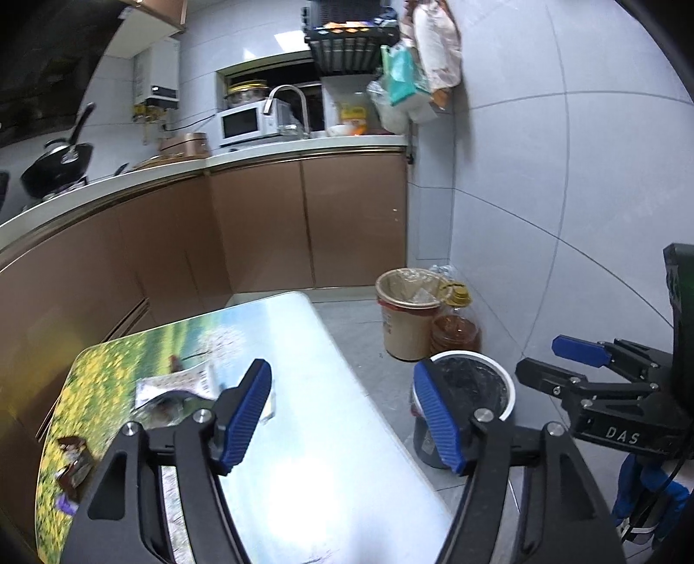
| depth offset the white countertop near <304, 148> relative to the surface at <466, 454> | 924 mm |
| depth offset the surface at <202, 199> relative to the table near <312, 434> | 739 mm |
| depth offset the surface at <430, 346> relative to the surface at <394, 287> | -192 mm |
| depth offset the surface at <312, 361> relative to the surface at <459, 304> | -347 mm |
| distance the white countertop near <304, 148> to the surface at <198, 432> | 1129 mm |
